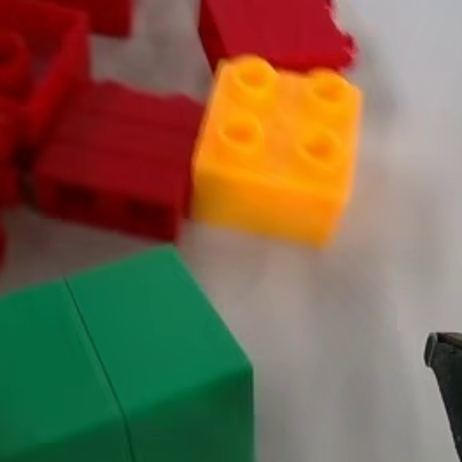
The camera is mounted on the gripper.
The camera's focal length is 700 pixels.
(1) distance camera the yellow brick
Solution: 5.7 in
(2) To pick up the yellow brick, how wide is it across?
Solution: 1.3 in
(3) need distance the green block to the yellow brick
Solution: 3.0 in
